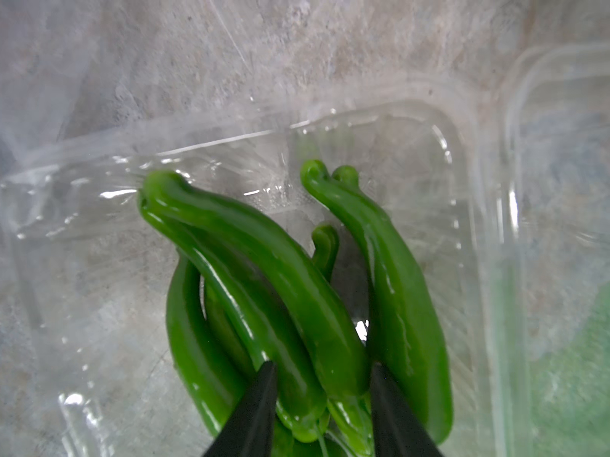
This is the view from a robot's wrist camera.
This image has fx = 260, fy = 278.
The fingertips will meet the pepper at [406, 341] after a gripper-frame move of 2.3 centimetres right, 2.2 centimetres up and 0.5 centimetres back.
